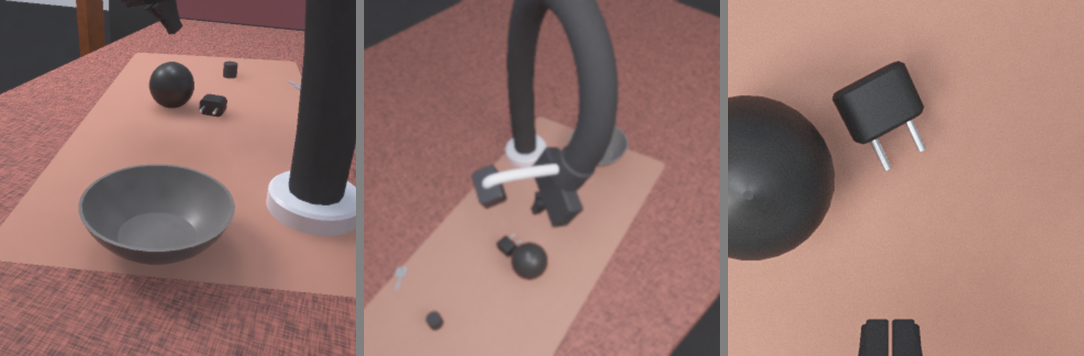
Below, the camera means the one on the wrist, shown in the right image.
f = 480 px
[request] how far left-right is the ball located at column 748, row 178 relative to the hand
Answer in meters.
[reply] left by 0.048
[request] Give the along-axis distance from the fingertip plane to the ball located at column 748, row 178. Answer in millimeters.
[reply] 56
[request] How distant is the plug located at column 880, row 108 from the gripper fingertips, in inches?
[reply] 4.5
